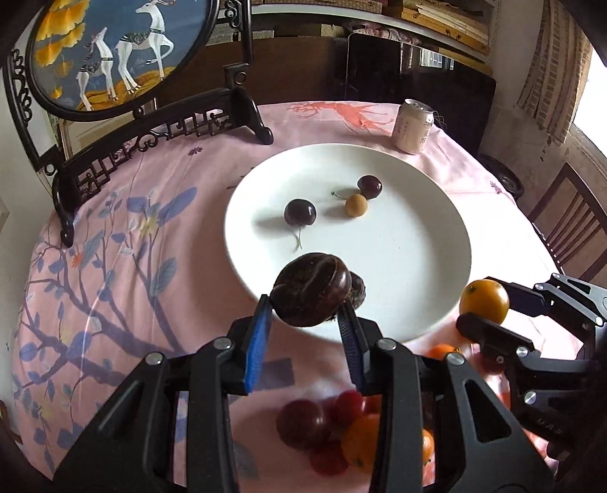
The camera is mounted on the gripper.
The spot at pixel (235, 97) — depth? 328 mm
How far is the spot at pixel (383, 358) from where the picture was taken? 72 mm
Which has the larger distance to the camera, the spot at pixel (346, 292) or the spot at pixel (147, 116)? the spot at pixel (147, 116)
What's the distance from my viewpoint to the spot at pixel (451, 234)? 226 mm
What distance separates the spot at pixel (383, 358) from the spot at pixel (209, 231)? 211 mm
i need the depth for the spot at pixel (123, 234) 230 mm
